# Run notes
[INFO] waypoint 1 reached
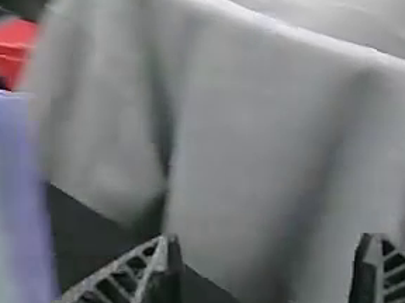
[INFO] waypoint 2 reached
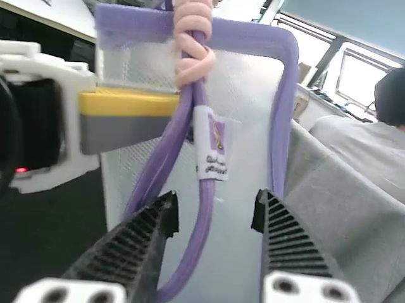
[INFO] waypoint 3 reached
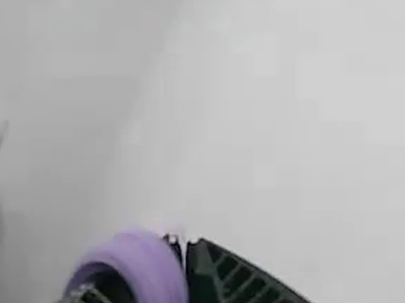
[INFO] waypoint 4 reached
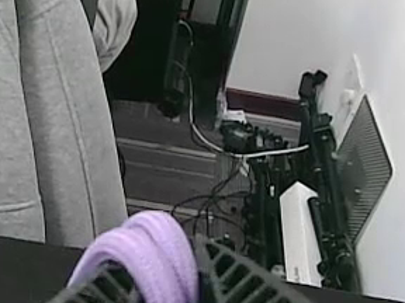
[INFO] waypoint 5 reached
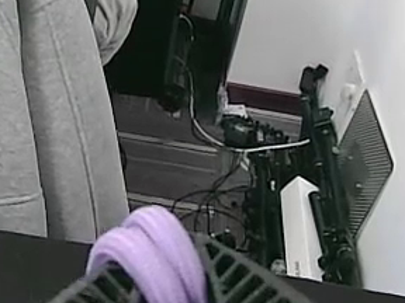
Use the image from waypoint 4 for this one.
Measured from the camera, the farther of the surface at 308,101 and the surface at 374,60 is the surface at 308,101.
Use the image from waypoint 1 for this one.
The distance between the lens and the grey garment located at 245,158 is twenty-nine inches.
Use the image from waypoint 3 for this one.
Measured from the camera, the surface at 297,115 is thirty-six inches away.
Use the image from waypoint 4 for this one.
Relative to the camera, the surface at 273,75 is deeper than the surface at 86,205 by forty-eight inches.
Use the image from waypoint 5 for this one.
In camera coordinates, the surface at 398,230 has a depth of forty-seven inches.
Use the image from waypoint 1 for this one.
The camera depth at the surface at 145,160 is thirty-two inches.
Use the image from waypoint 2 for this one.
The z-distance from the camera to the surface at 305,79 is one hundred eleven inches.
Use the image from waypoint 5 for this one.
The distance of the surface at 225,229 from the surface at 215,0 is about twenty-seven inches.
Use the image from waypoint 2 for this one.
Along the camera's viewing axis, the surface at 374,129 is thirty-three inches out.
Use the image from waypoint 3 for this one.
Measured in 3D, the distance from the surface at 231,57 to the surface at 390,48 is sixteen inches.
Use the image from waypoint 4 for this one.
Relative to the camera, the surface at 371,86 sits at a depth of fifty-seven inches.
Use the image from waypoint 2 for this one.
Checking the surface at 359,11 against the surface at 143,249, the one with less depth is the surface at 143,249.
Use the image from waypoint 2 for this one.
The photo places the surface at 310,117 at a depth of one hundred four inches.
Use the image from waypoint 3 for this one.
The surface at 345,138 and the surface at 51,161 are forty-one inches apart.
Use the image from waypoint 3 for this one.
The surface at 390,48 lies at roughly thirty-one inches from the camera.
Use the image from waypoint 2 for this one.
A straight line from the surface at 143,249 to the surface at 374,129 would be thirty-six inches long.
